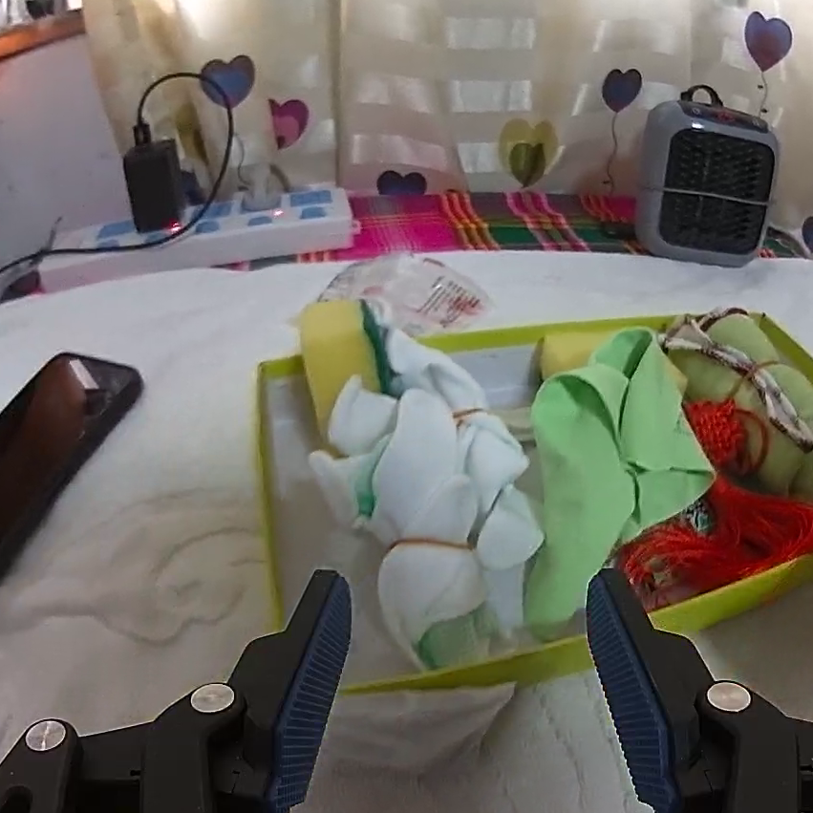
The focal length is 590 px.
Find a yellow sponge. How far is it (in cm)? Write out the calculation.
Position in the image: (331, 328)
Endpoints: (304, 373), (374, 355)
Size in pixels = √((374 - 304)² + (373 - 355)²) = 72 px
Real size ≈ 2.4 cm
Distance = focal length × real size / size in pixels = 590 × 2.4 / 72 = 19.7 cm
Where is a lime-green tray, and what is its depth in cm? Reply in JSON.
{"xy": [305, 539], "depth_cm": 21.1}
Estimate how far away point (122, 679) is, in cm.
16.4
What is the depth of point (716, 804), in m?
0.060
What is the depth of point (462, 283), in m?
0.329
